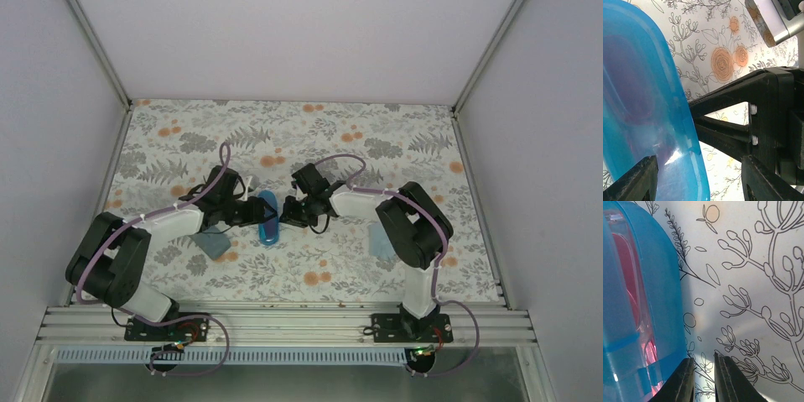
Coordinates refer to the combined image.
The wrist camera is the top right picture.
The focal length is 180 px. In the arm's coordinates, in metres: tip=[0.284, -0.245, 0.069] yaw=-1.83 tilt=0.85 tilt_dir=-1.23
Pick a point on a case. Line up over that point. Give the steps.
Case: at (655, 125)
Going straight down, the gripper lands at: (662, 151)
Offset right in the picture ≈ -0.005 m
Offset up in the picture ≈ 0.017 m
Picture right, in the arm's axes = (cos(yaw), sin(yaw)) = (cos(-1.83), sin(-1.83)) = (-0.256, -0.967)
Picture up, in the arm's axes = (-sin(yaw), cos(yaw)) = (0.967, -0.256)
Move = offset right × picture right + offset up × picture up = -0.005 × (-0.256, -0.967) + 0.017 × (0.967, -0.256) = (0.018, 0.000) m
New position = tip + move = (0.284, -0.245) + (0.018, 0.000) = (0.302, -0.245) m
Distance to move = √(0.018² + 0.000²) = 0.018 m
Lined up already (within 0.02 m)? 0.018 < 0.02, so yes
